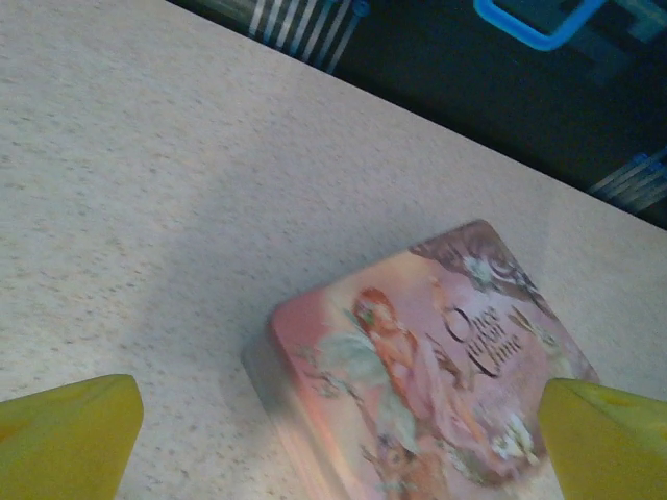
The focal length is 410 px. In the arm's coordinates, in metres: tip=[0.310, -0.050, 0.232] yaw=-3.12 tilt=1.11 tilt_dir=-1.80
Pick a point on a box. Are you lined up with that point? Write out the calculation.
Box: pixel (438, 365)
Where the gripper would land if lowered straight down: (188, 471)
Error right in the picture ≈ 0.140 m
Error up in the picture ≈ 0.065 m
Picture right, in the arm's axes = (cos(yaw), sin(yaw)) = (cos(-3.12), sin(-3.12)) = (-1.000, -0.022)
Picture up, in the arm's axes = (-sin(yaw), cos(yaw)) = (0.022, -1.000)
Move = error right × picture right + error up × picture up = 0.140 × (-1.000, -0.022) + 0.065 × (0.022, -1.000) = (-0.139, -0.068) m
Goal = tip + move = (0.310, -0.050) + (-0.139, -0.068) = (0.171, -0.118) m
Length of the move = √((-0.139)² + (-0.068)²) = 0.155 m
Lined up (within 0.02 m)? 0.155 ≥ 0.02, so no
